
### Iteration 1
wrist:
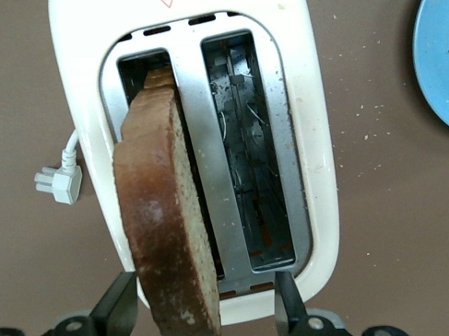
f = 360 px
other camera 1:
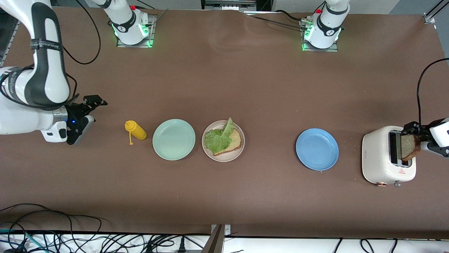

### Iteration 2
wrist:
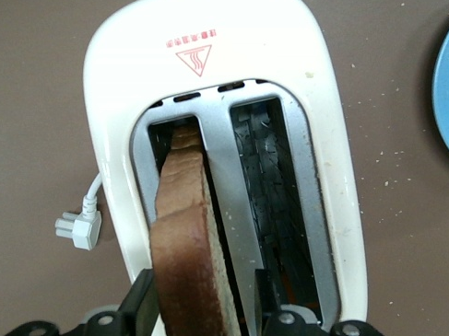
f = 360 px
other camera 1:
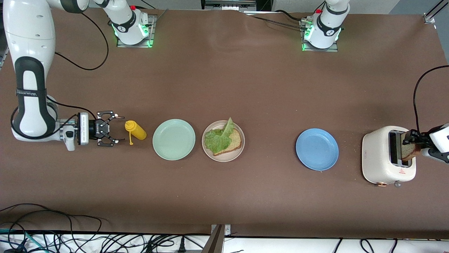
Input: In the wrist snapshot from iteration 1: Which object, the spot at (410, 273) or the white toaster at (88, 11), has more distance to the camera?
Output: the spot at (410, 273)
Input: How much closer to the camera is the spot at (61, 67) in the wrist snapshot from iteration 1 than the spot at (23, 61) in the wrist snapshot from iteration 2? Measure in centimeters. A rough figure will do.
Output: 15 centimeters
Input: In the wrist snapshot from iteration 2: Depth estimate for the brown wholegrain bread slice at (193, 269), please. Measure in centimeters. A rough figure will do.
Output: 12 centimeters
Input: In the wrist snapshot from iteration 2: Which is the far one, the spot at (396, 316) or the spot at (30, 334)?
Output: the spot at (396, 316)
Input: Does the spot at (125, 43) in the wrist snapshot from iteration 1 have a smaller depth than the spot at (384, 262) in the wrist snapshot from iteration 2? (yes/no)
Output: yes
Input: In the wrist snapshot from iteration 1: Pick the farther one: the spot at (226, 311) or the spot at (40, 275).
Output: the spot at (40, 275)
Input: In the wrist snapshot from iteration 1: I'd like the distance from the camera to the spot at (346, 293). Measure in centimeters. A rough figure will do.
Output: 40 centimeters
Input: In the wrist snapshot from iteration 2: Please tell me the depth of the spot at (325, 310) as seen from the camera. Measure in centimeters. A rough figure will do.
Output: 19 centimeters
